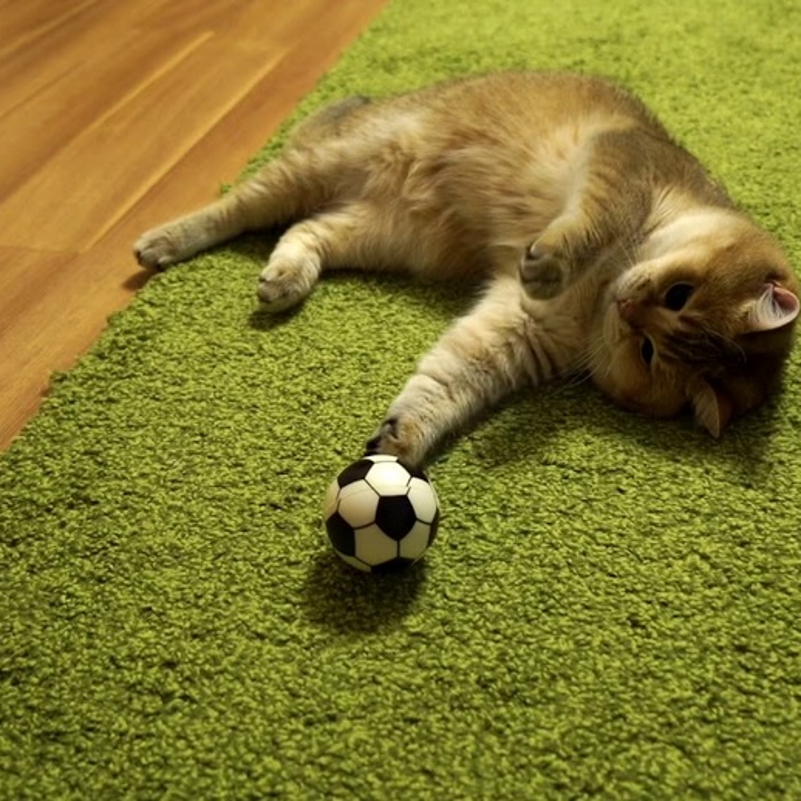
Q: At what distance from the camera does the soccer ball at (381,514) appear? Tell me briefly.
A: Around 45.3 cm.
Q: Depth check: which is nearer the camera, pixel (112,158) or the cat at (529,245)? Answer in a sentence.
A: The cat at (529,245) is closer to the camera.
Q: What's the depth to pixel (68,540)? Tell me briefly.
A: 49.4 cm, roughly.
Q: What is the distance between the camera and pixel (555,583)? Tell me briefly.
A: Estimated at 47.9 cm.
Q: Depth to pixel (589,495), please. Tell me briefly.
A: Roughly 52.1 cm.
Q: what is distance between pixel (589,495) and the cat at (529,245)
Tell me briefly.
A: roughly 17.8 cm
